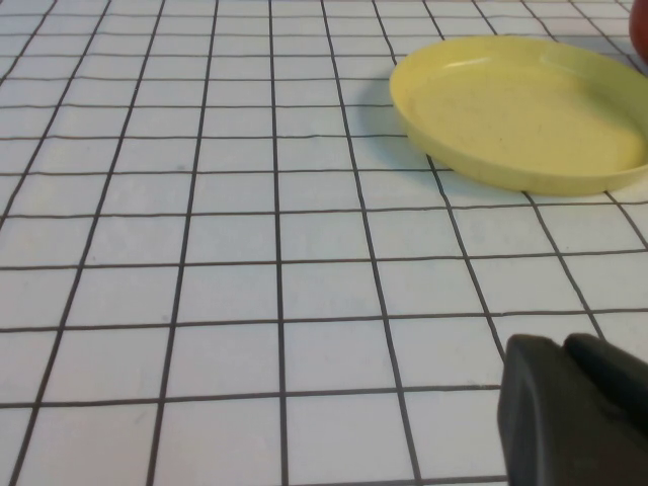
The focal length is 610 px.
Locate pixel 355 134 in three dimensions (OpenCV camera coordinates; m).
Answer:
(0.023, -0.077, 0.399)

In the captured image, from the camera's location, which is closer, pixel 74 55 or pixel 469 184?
pixel 469 184

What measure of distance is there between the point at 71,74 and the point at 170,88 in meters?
0.076

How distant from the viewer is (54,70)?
1.481 ft

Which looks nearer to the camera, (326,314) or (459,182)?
(326,314)

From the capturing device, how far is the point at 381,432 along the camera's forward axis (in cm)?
24.0

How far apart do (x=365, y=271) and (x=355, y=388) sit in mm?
70

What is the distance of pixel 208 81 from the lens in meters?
0.448

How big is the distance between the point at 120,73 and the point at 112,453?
309 millimetres

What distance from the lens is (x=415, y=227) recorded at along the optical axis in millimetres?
331

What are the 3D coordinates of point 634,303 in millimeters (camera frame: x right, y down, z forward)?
(149, 25, 293)

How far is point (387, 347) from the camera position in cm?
27.1

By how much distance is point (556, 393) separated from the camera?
0.089 m

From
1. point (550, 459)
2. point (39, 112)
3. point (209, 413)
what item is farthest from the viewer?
point (39, 112)

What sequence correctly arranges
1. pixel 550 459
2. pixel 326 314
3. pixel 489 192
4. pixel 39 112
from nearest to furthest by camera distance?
pixel 550 459 → pixel 326 314 → pixel 489 192 → pixel 39 112

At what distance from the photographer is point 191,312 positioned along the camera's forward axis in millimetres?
285

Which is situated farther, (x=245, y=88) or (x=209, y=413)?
(x=245, y=88)

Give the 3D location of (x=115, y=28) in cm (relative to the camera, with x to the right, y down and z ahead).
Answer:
(-16.8, -18.3, 50.8)

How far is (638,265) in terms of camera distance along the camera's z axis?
1.025ft

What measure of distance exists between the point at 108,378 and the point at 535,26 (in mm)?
452

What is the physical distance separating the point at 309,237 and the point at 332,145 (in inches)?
3.53

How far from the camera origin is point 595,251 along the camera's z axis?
0.319 m

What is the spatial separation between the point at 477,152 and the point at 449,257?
0.103 metres
